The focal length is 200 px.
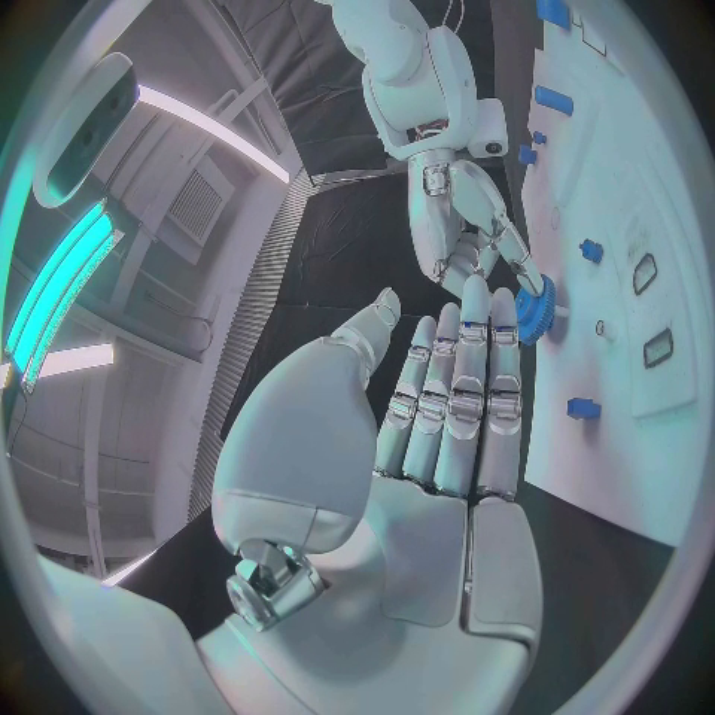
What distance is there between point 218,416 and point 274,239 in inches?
47.03

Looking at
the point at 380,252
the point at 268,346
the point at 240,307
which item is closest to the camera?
the point at 380,252

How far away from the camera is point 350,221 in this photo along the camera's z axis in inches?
41.29

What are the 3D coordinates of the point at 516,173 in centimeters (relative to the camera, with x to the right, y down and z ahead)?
(32.4, -31.2, 27.6)

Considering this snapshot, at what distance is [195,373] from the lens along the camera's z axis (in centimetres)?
146.7

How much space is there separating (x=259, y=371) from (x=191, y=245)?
149.9cm

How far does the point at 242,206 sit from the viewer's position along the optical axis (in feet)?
5.711

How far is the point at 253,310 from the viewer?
132.8cm

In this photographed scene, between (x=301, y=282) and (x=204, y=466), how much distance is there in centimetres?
140.7

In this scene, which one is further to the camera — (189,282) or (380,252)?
(189,282)

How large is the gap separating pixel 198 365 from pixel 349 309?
1542mm

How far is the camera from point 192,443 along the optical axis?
134.8 centimetres

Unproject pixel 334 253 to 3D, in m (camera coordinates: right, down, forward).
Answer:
(-0.145, -0.467, 1.043)

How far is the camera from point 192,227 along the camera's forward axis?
1410 millimetres

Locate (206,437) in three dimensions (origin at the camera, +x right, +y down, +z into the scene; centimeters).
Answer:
(-125.6, 50.3, 130.7)

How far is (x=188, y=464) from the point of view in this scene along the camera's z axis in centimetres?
132.5

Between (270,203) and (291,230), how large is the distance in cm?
64.1

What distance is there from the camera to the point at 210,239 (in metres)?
1.644

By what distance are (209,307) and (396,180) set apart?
5.807 ft

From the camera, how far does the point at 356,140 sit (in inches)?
38.10

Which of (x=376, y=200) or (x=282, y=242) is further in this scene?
(x=282, y=242)

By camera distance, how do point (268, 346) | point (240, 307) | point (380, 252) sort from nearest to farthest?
1. point (380, 252)
2. point (268, 346)
3. point (240, 307)
